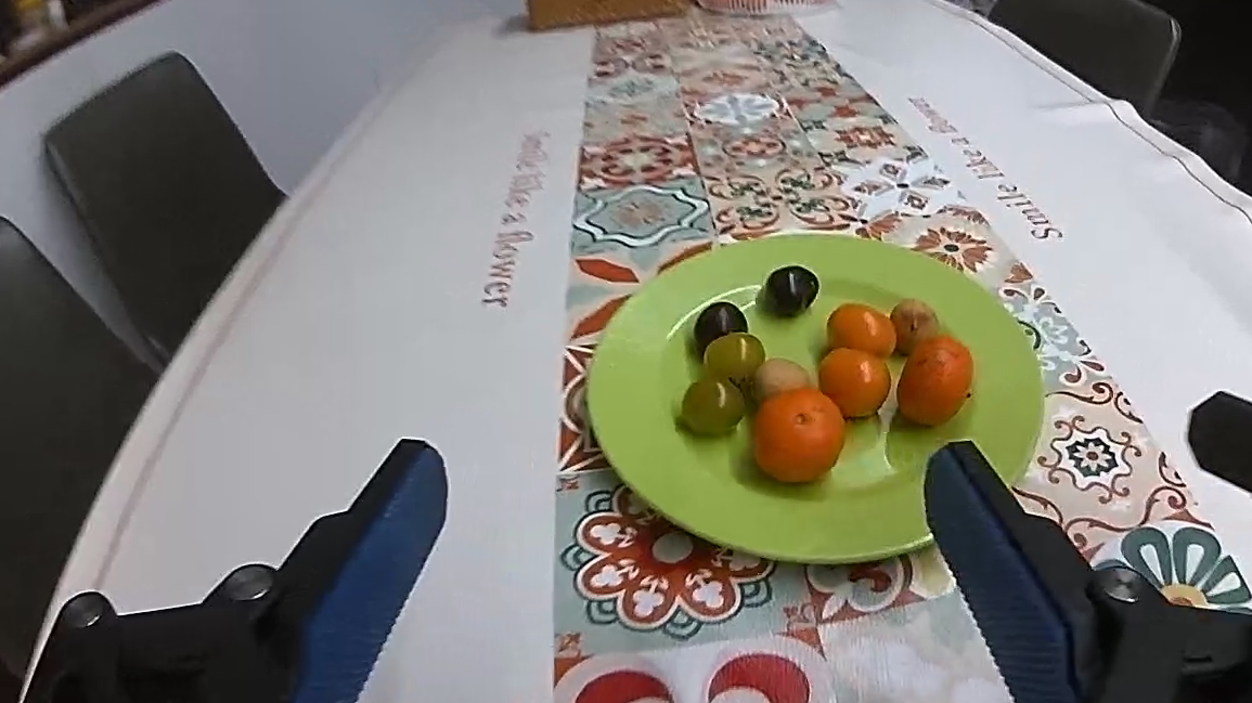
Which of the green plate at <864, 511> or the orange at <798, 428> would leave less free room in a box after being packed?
The green plate

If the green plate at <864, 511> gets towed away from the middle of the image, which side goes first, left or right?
Right

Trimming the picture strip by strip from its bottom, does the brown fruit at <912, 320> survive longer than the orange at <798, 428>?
Yes

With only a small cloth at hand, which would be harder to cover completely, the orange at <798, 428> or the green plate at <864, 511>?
The green plate

